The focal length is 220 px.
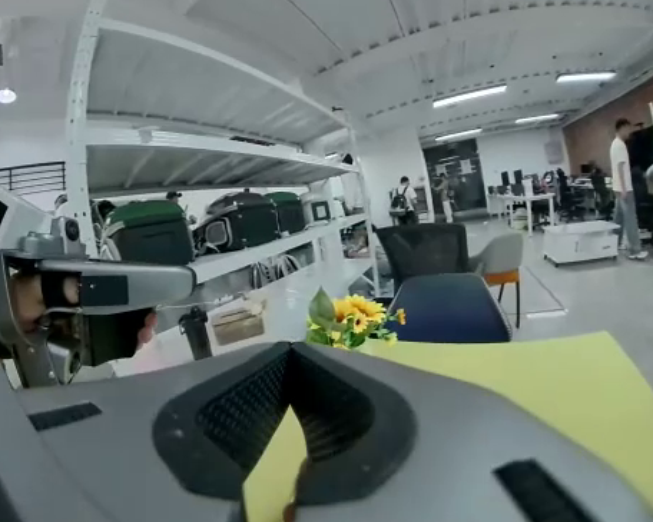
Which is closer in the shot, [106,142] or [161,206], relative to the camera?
[106,142]

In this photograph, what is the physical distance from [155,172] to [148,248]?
0.43 meters

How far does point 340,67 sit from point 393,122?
9.106ft

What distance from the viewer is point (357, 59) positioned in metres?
1.97

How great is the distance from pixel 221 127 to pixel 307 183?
1048mm

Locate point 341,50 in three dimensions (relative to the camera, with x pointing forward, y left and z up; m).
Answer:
(1.832, -0.275, 2.378)

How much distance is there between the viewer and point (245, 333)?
85.4 cm

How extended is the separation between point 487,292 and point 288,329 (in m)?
0.79

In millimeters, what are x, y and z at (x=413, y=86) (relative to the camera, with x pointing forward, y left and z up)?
(2848, -1541, 2792)

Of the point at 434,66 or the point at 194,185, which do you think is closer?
the point at 194,185

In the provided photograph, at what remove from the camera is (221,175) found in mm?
1069

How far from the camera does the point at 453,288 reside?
0.74 m

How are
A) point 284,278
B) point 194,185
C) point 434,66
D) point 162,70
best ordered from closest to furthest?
point 162,70
point 194,185
point 284,278
point 434,66

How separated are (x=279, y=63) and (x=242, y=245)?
2.14m

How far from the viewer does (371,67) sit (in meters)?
1.99

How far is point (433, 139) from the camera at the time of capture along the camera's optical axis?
16.492ft

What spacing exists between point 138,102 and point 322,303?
4.097ft

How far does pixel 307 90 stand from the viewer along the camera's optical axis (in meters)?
2.22

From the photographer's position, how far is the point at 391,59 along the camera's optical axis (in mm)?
1855

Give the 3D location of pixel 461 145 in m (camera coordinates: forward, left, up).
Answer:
(4.992, -3.751, 2.979)

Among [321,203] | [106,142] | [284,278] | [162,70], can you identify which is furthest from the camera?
[284,278]

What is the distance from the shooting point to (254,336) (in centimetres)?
87.0

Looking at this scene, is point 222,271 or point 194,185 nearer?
point 222,271
